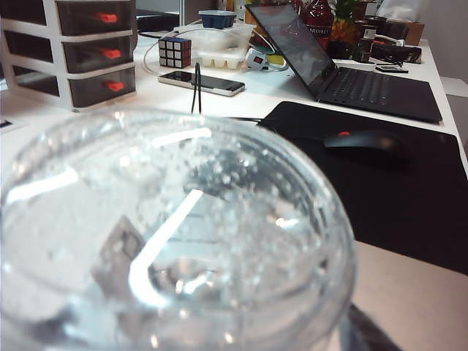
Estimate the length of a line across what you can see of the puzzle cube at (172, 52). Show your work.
Real size ≈ 7.0 cm
Edge pixels: (159, 52), (190, 52)
Size in the image = 190 - 159 = 31 px
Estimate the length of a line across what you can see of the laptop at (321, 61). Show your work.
Real size ≈ 32.9 cm
Edge pixels: (264, 29), (426, 121)
Size in the image = √((426 - 264)² + (121 - 29)²) = 186 px
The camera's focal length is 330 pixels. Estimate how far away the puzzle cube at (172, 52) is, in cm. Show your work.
Distance = focal length × real size / size in the image = 330 × 7.0 / 31 = 74.5 cm
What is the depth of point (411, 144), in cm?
47.4
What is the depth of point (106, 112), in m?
0.482
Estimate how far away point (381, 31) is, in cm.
127.2
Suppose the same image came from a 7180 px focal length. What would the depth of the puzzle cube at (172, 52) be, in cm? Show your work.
Distance = focal length × real size / size in the image = 7180 × 7.0 / 31 = 1621.3 cm
